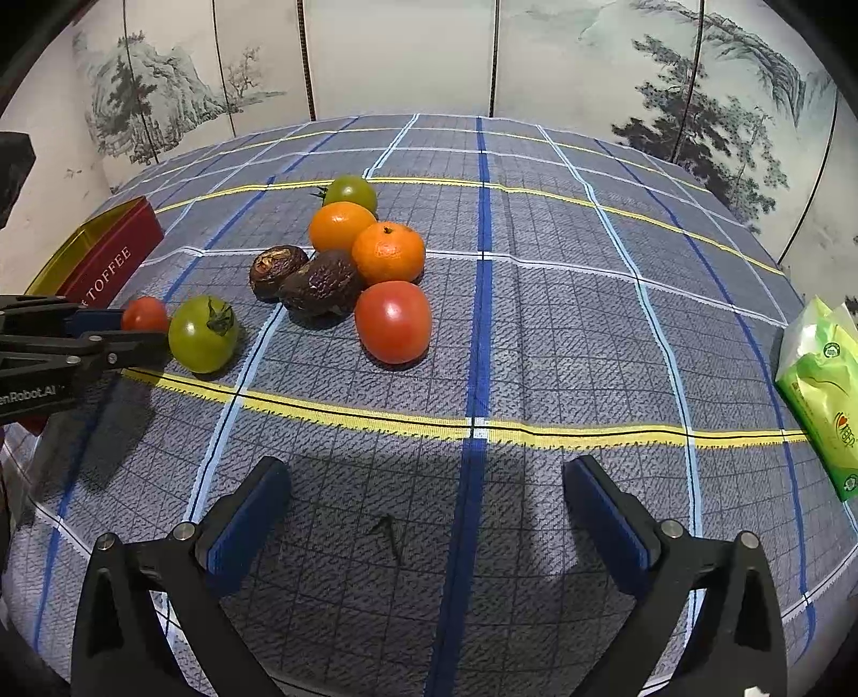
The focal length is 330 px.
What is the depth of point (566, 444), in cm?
11.8
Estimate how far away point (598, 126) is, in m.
0.58
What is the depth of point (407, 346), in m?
0.13
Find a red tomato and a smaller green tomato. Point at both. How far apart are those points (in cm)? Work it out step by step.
Red tomato: at (391, 313), depth ≈ 12.4 cm
Smaller green tomato: at (204, 327), depth ≈ 12.1 cm
Gap in the image plane ≈ 8.5 cm
Depth gap = 12.4 - 12.1 = 0.3 cm
Straight-line distance = sqrt(gap in the image plane^2 + depth gap^2) = sqrt(8.5^2 + 0.3^2) = 8.5 cm
